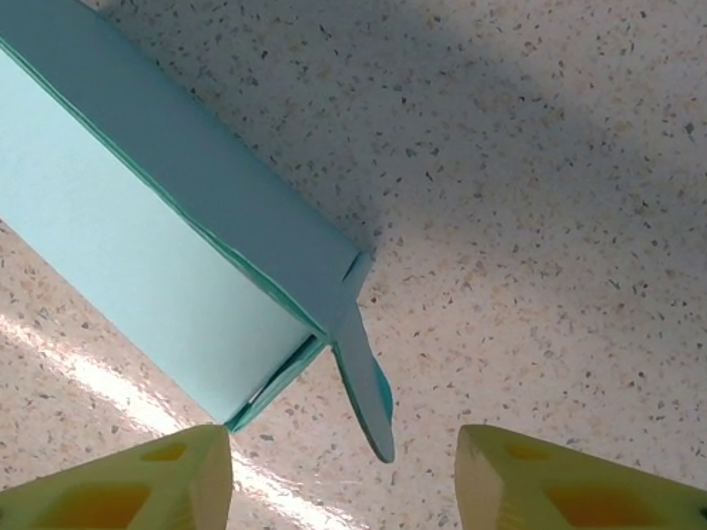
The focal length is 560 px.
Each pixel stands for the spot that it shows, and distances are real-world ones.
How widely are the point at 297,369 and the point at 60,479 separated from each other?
6.2cm

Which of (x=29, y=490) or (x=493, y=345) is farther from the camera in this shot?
(x=493, y=345)

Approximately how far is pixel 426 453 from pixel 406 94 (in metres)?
0.146

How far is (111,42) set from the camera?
18.7cm

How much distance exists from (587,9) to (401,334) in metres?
0.150

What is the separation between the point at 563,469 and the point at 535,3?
201 mm

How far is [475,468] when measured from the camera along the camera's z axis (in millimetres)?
84

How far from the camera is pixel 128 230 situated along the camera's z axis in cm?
12.4

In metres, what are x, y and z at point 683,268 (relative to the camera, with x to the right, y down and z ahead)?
(0.131, 0.001, 0.226)

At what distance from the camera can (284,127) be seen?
22.4cm

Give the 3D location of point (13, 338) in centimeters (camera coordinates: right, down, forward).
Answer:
(-14.4, 3.1, 23.0)

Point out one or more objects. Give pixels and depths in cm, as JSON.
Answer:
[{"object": "box", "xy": [106, 197], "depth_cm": 12.4}]

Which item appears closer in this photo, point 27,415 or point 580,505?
point 580,505

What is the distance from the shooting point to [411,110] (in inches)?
8.79

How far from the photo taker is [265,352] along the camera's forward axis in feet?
0.414

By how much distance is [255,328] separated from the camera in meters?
0.125

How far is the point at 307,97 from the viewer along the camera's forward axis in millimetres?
224
